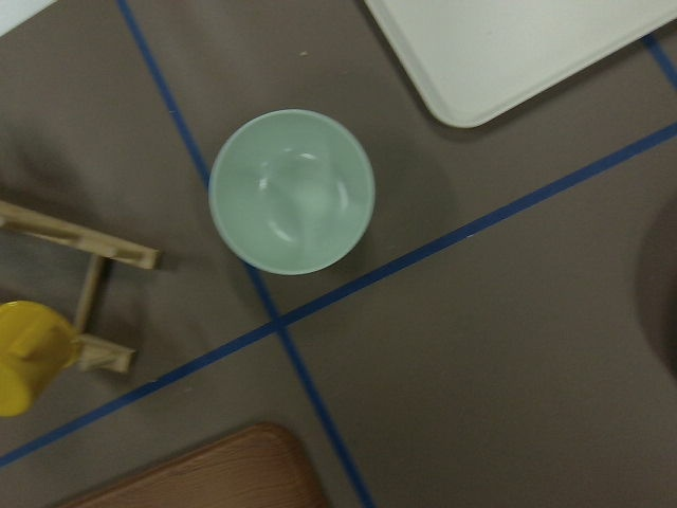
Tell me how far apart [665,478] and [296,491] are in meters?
0.300

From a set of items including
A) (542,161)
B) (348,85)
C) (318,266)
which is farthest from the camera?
(348,85)

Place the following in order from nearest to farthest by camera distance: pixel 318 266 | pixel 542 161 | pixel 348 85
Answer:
pixel 318 266, pixel 542 161, pixel 348 85

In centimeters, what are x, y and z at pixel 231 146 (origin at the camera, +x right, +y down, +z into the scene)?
(-8.8, -9.0, 40.2)

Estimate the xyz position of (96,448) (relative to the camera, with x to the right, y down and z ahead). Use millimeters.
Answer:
(-232, 184, 470)

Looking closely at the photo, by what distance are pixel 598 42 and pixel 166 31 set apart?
395 mm

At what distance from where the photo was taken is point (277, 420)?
442 millimetres

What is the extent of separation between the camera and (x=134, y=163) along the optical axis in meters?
0.478

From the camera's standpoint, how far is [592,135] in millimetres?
410

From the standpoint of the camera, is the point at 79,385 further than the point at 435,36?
Yes

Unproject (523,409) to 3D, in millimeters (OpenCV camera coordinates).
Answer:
(153, 127, 408)

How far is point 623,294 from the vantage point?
399mm

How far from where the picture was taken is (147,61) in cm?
48.3

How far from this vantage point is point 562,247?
410 millimetres

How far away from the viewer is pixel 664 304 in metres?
0.393

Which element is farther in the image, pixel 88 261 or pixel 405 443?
pixel 88 261

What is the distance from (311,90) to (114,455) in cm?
39.1

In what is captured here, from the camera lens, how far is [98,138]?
1.597 ft

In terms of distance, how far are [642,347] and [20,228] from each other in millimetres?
546

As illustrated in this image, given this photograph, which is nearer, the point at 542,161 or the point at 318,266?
the point at 318,266

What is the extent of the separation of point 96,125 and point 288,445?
36.0cm

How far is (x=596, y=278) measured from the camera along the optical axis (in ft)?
1.324

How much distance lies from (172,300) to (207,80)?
21.2 cm
